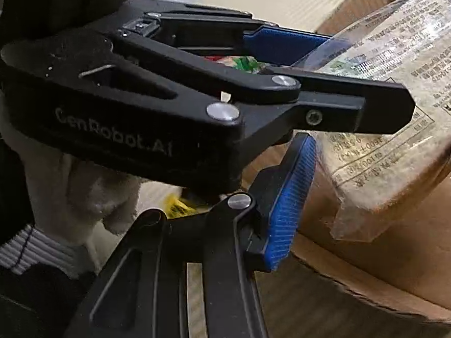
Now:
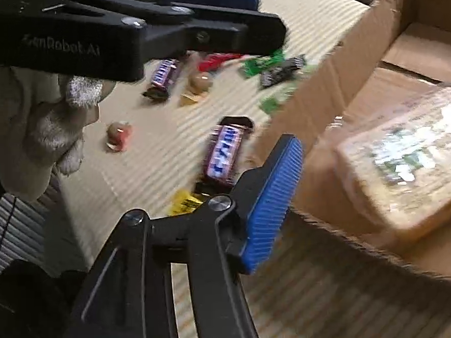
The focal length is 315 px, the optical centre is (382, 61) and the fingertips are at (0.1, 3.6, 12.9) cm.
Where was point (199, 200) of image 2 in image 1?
[185, 205]
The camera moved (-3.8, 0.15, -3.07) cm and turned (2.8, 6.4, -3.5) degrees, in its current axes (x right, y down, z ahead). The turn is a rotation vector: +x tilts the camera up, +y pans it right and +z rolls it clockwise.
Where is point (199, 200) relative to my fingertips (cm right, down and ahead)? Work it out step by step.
Same point in image 1: (185, 205)
Lens distortion: too large to triangulate
Depth by eye ≈ 20.3 cm
Right of the camera ≈ -14.7 cm
Down from the camera ≈ 11.2 cm
Offset = (right, down, depth) − fingertips = (-14.7, 11.2, 20.3) − (0.1, 3.6, 12.9) = (-14.8, 7.6, 7.4) cm
Between the fingers? no
